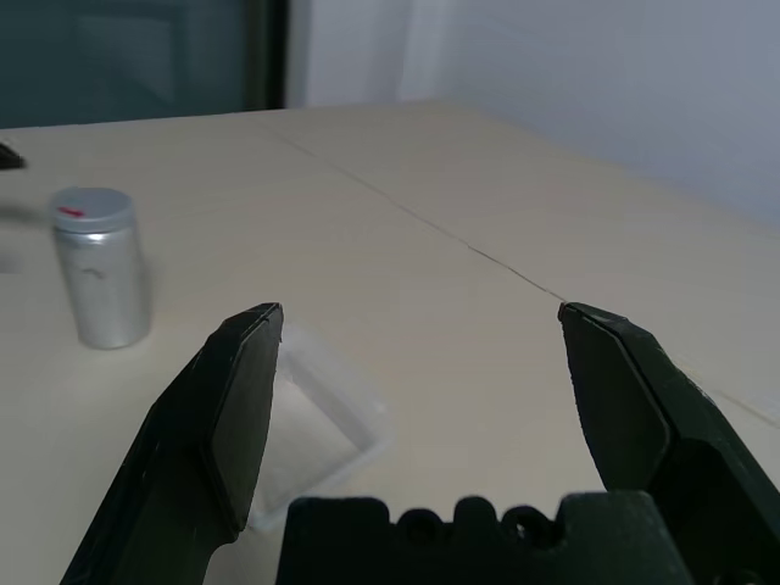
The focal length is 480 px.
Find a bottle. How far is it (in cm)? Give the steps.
Position in the image: (100, 268)
Edges: (88, 188), (115, 349)
Span in pixels = sqrt((115 - 88)^2 + (349 - 188)^2) = 163 px
Physical span ≈ 12.6 cm
Depth = focal length * physical span / span in pixels = 480 * 12.6 / 163 = 37.1 cm
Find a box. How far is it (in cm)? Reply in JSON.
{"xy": [311, 416], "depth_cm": 35.7}
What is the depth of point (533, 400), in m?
0.399
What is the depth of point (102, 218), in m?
0.325
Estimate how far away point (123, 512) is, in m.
0.065
